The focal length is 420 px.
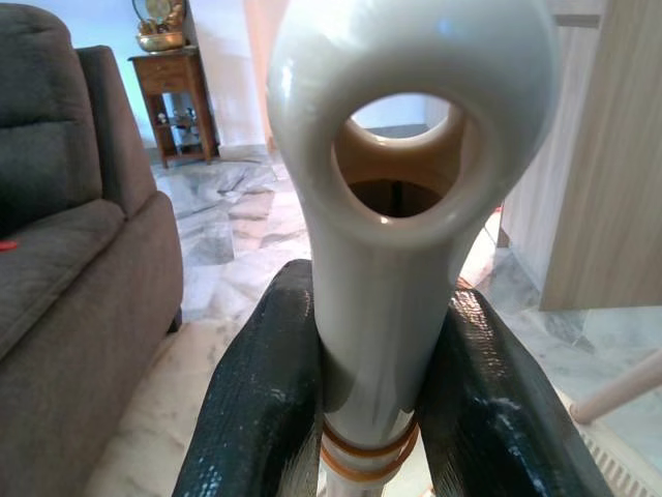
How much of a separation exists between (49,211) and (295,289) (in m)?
0.971

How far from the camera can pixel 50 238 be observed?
31.37 inches

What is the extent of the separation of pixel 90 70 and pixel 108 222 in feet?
1.090

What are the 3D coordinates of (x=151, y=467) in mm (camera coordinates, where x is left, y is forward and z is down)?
(400, 916, 485)

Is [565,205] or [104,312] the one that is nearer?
[104,312]

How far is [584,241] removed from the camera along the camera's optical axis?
1.124 m

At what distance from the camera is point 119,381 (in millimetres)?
886

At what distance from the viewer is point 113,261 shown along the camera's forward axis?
0.880m

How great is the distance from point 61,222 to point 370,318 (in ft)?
3.114

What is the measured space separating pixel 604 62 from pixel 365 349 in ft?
3.676

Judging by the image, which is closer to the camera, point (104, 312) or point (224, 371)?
point (224, 371)

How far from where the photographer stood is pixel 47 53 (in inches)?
32.15

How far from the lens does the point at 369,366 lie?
0.067 m

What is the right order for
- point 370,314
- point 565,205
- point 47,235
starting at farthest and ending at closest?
point 565,205
point 47,235
point 370,314

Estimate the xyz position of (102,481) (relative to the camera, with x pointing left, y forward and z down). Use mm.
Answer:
(495, 897, 505)

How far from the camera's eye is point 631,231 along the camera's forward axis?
1109 mm

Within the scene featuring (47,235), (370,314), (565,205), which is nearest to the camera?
(370,314)

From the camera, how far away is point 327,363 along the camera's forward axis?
0.071 m

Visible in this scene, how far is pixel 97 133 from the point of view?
920mm

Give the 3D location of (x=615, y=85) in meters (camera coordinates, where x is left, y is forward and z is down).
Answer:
(-0.630, 0.942, -0.358)

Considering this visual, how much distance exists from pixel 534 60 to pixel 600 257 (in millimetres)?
1289

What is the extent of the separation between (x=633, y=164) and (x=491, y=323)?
3.942ft

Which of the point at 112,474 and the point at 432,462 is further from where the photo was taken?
the point at 112,474
